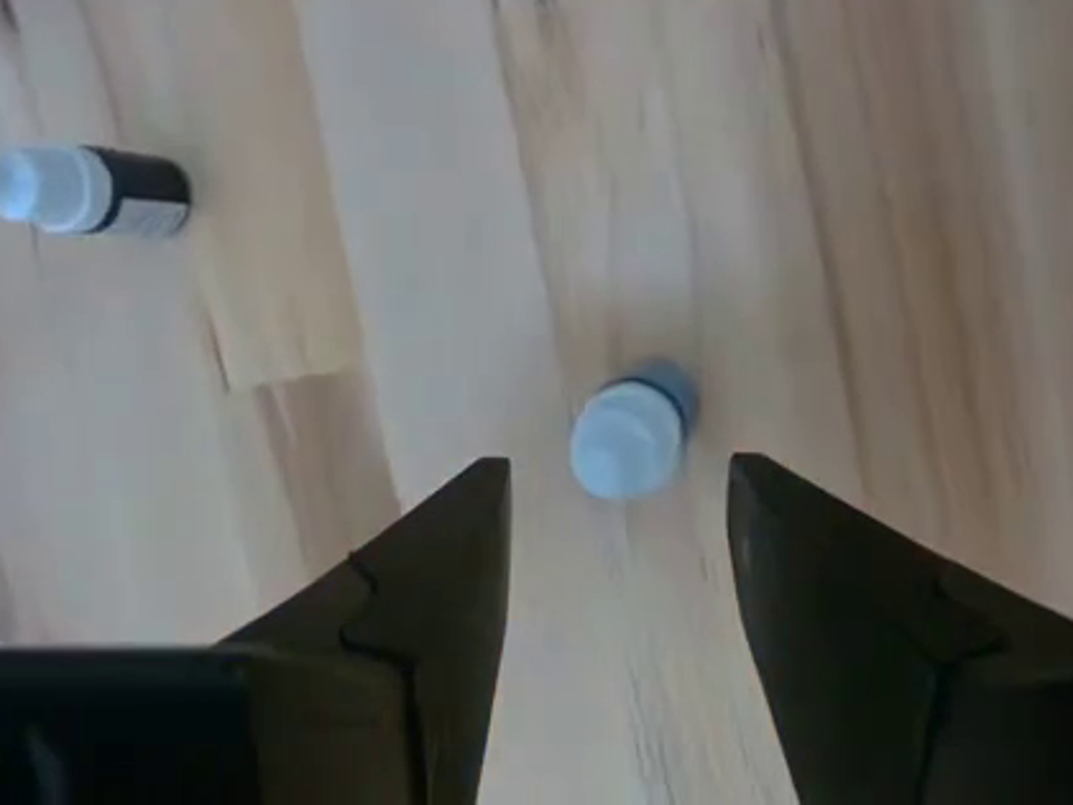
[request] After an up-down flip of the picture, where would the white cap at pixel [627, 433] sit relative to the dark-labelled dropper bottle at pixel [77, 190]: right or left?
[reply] right
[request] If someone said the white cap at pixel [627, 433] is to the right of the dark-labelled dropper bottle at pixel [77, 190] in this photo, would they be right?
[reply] yes
